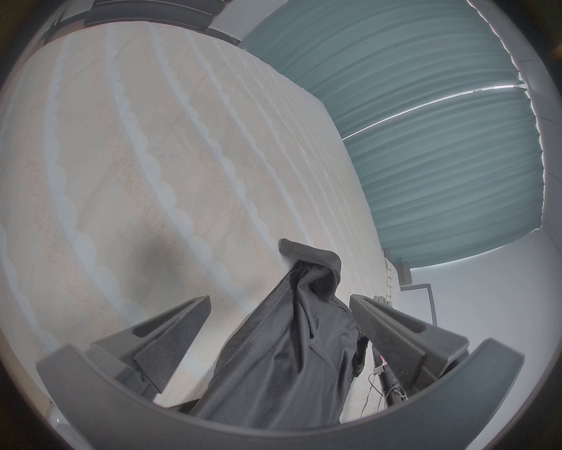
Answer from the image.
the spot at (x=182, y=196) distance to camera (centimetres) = 12.1
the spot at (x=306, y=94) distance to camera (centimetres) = 62.9
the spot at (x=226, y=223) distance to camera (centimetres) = 15.1
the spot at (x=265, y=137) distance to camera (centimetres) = 23.7
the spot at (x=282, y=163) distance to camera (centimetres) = 25.6
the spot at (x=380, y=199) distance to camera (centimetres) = 134.0
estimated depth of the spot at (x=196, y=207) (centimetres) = 13.0
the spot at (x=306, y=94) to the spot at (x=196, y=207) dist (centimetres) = 85.2
